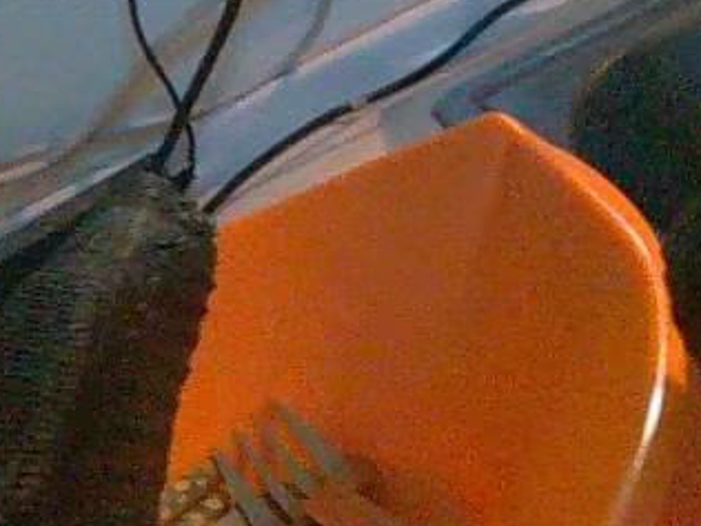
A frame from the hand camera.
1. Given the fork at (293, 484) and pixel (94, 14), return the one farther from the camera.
My answer is pixel (94, 14).
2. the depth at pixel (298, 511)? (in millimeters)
Roughly 212 mm from the viewpoint.
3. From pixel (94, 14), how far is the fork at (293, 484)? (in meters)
0.34 m
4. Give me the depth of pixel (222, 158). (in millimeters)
Estimated at 515 mm.
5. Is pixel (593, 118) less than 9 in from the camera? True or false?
False
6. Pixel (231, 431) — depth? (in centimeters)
Estimated at 25 cm.
